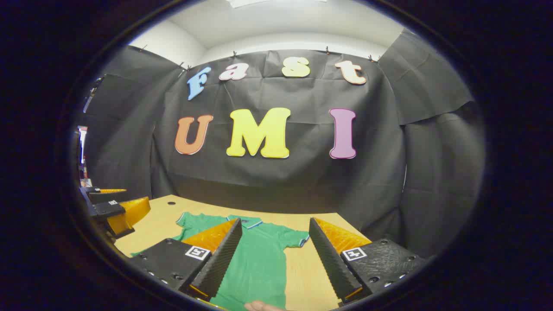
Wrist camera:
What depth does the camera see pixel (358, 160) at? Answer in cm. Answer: The camera sees pixel (358, 160) at a depth of 64.9 centimetres.
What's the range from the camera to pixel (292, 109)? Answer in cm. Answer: Measured from the camera, pixel (292, 109) is 73.2 centimetres away.
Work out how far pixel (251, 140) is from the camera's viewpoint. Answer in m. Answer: Pixel (251, 140) appears at a camera distance of 0.734 metres.
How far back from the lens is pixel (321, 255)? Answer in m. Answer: Pixel (321, 255) has a depth from the camera of 0.086 metres.
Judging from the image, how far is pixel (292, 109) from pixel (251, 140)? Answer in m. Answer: The Euclidean distance from pixel (292, 109) to pixel (251, 140) measures 0.301 metres.
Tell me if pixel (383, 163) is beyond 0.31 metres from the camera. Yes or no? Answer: Yes
